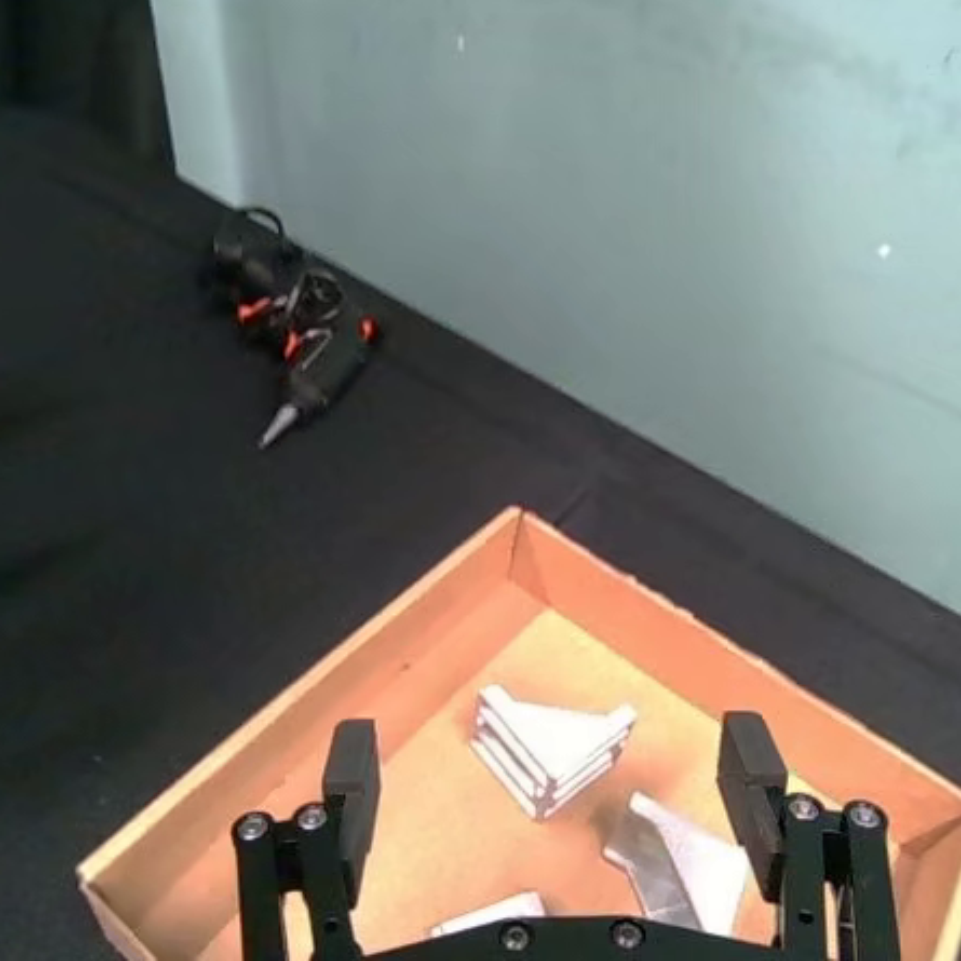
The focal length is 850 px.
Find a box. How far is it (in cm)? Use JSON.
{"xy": [521, 614], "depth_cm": 36.0}
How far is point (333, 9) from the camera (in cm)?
81.9
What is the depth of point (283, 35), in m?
0.876
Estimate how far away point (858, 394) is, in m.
0.663
